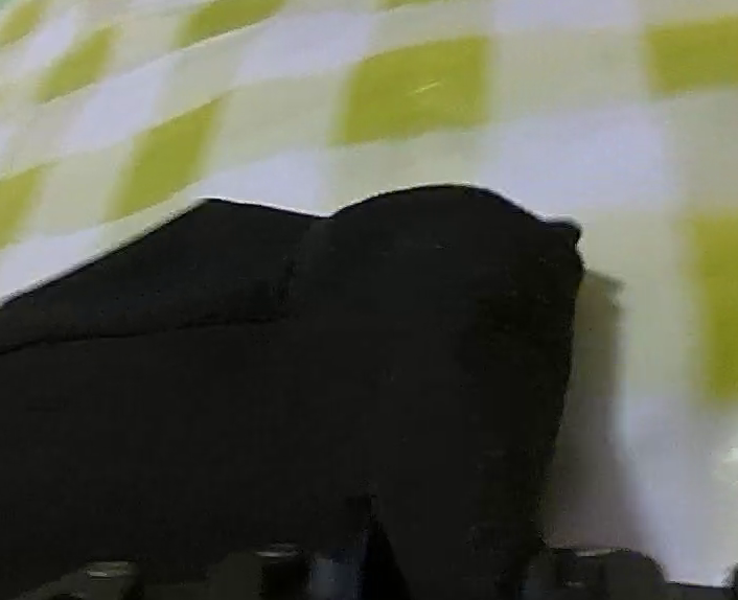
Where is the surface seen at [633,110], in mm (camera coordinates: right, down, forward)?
(83, -61, 231)

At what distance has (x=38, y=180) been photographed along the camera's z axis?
0.354m

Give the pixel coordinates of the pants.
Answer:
[258,382]

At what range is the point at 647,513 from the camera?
15.3 cm

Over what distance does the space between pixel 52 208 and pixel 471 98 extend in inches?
7.61

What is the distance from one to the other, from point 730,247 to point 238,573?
151mm

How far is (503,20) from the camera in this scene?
29.5cm

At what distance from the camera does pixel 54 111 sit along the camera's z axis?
39.3 centimetres

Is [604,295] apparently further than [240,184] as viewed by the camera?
No

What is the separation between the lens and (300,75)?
1.017ft

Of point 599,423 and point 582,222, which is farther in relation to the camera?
point 582,222

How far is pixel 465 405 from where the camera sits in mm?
126

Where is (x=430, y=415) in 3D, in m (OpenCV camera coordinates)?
(0.010, 0.019, 0.126)

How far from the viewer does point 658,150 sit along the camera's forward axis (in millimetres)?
212

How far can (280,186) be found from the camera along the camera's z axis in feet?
0.880

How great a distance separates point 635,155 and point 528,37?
89mm

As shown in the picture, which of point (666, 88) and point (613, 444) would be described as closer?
point (613, 444)

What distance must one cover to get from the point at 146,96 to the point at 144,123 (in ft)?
0.077
